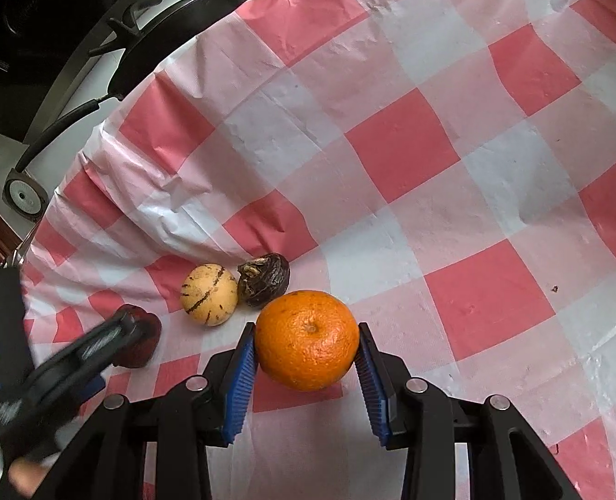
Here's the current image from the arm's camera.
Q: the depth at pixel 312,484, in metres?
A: 0.097
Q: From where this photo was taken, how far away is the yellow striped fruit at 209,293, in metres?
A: 0.186
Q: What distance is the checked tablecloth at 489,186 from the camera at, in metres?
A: 0.140
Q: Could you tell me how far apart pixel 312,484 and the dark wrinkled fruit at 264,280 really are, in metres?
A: 0.130
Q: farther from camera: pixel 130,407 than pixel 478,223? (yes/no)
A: No.
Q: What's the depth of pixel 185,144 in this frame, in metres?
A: 0.163
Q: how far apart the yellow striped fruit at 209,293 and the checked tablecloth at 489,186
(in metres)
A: 0.194
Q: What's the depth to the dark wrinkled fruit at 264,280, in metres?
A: 0.189
